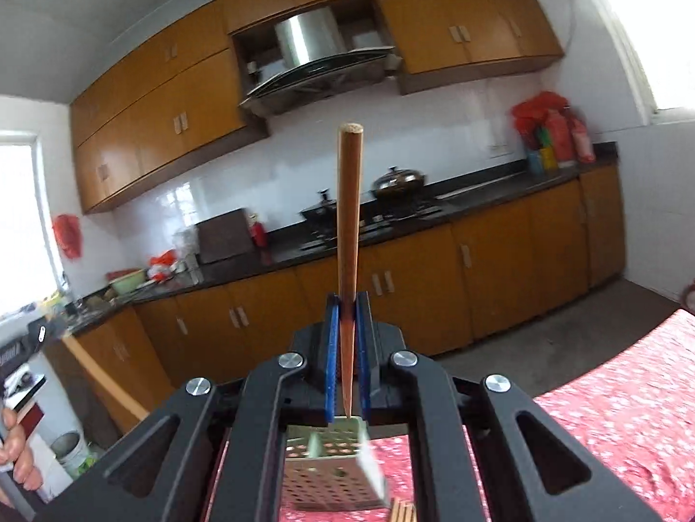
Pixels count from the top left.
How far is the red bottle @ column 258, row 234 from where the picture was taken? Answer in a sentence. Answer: Seen from the camera, the red bottle @ column 258, row 234 lies at a depth of 1.897 m.
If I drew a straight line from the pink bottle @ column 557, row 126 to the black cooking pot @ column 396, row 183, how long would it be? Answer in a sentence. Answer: From the pink bottle @ column 557, row 126 to the black cooking pot @ column 396, row 183 it is 1.067 m.
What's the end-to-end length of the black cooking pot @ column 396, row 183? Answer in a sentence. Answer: The longest measurement of the black cooking pot @ column 396, row 183 is around 0.277 m.
